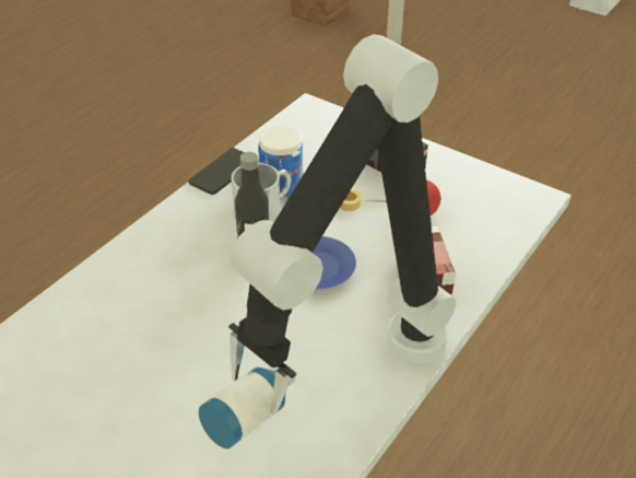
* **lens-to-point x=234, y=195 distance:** 159 centimeters
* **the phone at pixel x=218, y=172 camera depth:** 174 centimeters
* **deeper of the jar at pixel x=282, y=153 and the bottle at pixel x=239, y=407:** The jar
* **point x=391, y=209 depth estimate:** 113 centimeters
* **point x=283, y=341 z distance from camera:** 106 centimeters
